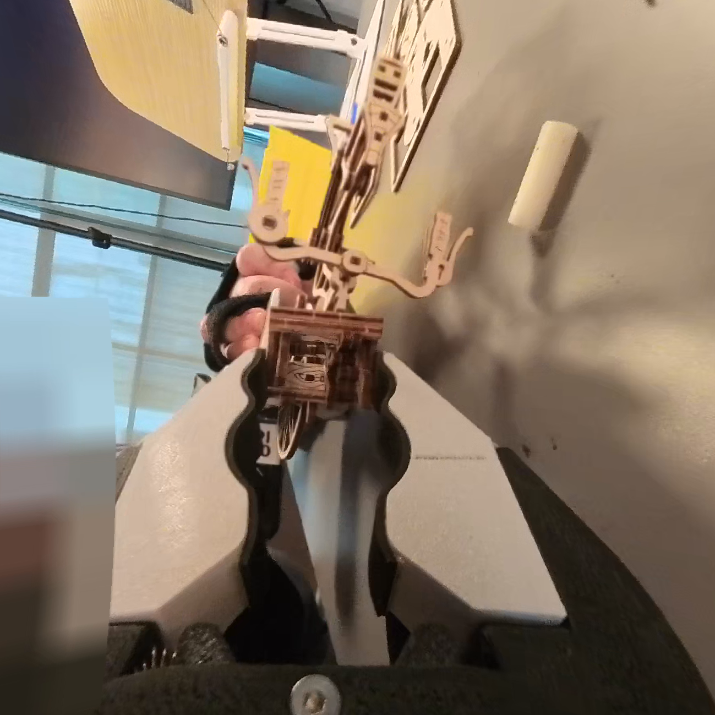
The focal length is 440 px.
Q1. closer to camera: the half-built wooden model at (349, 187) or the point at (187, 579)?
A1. the point at (187, 579)

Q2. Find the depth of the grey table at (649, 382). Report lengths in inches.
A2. 3.7 in

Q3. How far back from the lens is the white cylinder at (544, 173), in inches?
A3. 5.3 in

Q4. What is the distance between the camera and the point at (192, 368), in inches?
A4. 114.7 in

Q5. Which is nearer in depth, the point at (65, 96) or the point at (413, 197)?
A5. the point at (413, 197)

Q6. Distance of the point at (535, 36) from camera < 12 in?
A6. yes

